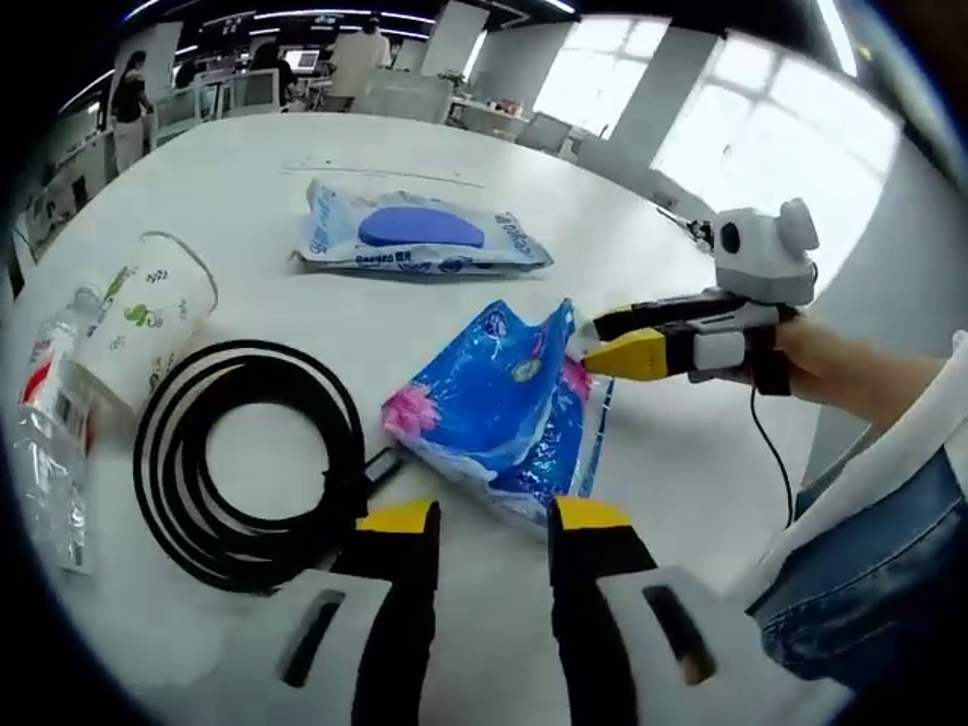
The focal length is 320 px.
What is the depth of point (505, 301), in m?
0.248
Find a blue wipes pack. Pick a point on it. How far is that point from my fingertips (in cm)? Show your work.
Where the fingertips would meet: at (488, 483), depth ≈ 12.4 cm
Blue wipes pack: at (505, 415), depth ≈ 16.0 cm
Ahead = object depth - fingertip depth = 16.0 - 12.4 = 3.6 cm
Right of the fingertips ≈ 0.8 cm
Down from the fingertips ≈ -2.3 cm
Total distance = √(ahead² + right² + down²) = √(3.6² + 0.8² + (-2.3)²) = 4.3 cm
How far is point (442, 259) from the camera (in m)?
0.227
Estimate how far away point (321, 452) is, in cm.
12.5
